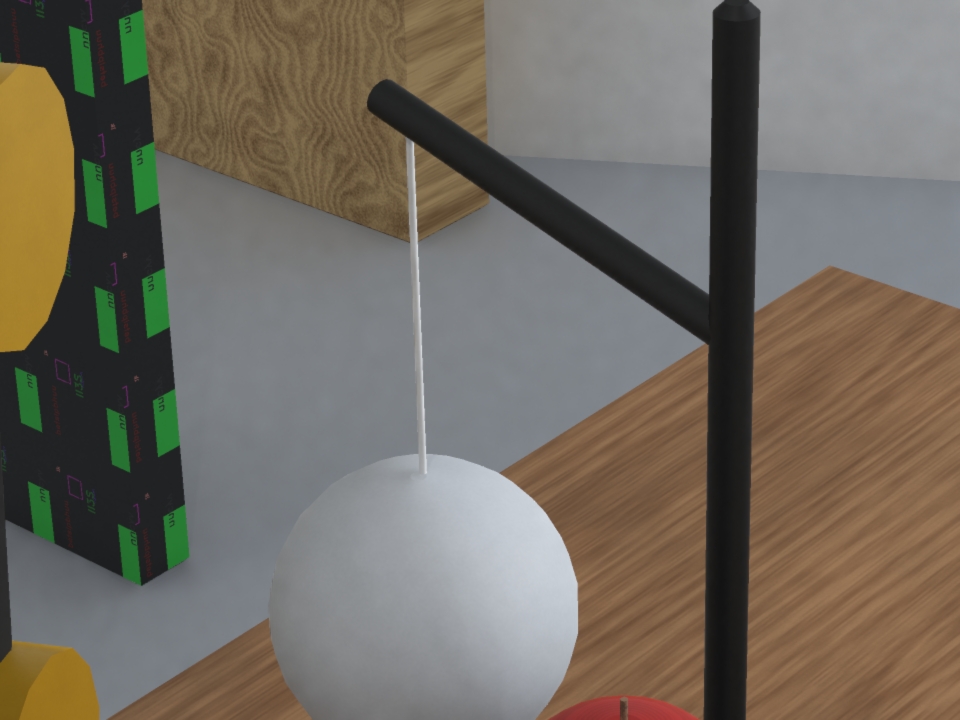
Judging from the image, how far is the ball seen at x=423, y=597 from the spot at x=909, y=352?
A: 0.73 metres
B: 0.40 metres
A
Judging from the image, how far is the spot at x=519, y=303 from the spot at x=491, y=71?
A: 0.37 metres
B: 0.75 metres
A
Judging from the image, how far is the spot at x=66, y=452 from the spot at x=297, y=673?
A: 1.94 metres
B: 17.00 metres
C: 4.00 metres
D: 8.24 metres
A
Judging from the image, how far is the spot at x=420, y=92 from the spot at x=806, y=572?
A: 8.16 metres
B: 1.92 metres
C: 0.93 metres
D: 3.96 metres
B
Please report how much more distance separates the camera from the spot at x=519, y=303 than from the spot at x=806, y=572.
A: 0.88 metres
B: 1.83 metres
B
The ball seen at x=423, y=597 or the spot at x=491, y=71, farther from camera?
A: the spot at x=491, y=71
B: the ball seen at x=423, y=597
A
